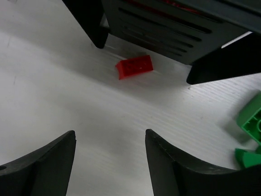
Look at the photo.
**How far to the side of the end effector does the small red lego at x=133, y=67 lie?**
Right: 2.3cm

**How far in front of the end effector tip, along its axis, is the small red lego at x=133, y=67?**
Around 6.4cm

